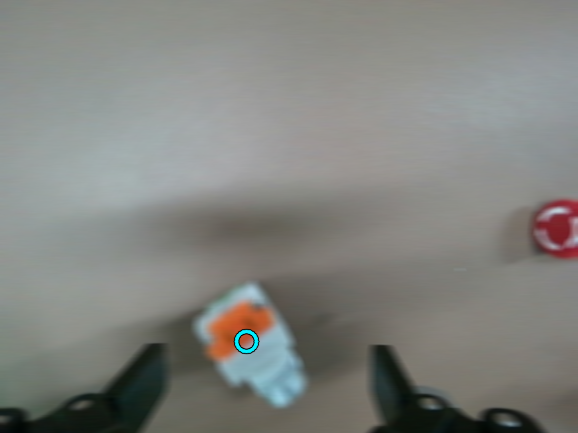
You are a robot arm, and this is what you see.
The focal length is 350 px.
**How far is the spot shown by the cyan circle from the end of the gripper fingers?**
2.4 cm.

